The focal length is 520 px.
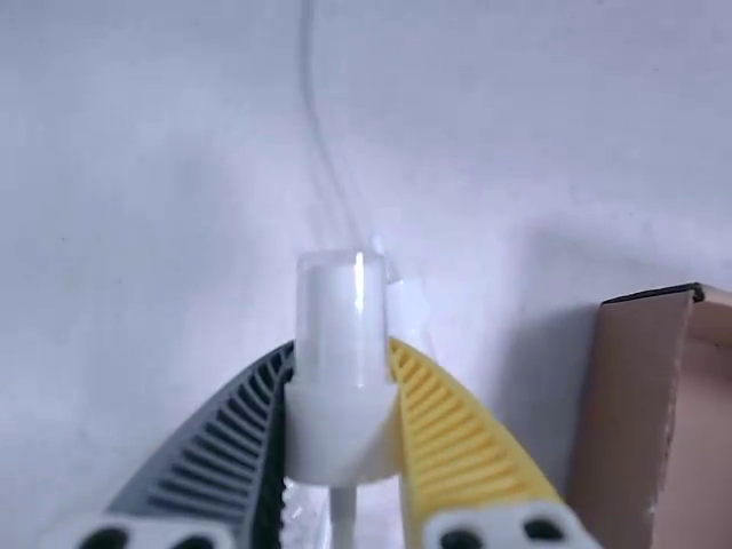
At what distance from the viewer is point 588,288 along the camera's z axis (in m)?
0.213

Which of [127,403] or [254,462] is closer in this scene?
[254,462]

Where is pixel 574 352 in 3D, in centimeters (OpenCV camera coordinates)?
(8.3, 3.1, 20.7)

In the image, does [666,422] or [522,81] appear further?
[522,81]

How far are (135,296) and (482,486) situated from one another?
0.149 metres

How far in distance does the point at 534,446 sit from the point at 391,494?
58mm

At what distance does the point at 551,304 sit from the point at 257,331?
11.7cm

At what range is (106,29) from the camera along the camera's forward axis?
0.687 ft

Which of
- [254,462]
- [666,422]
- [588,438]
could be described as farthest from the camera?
[588,438]

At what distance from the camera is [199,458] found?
90 mm

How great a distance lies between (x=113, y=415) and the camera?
7.09 inches

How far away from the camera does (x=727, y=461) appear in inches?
8.10

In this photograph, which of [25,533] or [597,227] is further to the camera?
[597,227]

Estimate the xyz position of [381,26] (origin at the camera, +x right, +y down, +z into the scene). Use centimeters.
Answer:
(0.6, -10.9, 22.6)

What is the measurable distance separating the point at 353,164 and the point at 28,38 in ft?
0.455

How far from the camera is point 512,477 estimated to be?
3.42 inches

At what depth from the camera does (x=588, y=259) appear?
0.216 m

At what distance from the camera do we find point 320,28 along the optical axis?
222 mm

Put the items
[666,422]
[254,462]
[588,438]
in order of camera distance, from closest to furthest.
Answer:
[254,462] < [666,422] < [588,438]

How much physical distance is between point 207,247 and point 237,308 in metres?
0.026

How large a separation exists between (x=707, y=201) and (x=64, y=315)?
26.6cm

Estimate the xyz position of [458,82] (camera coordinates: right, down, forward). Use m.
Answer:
(0.039, -0.084, 0.225)

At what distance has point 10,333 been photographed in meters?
0.182
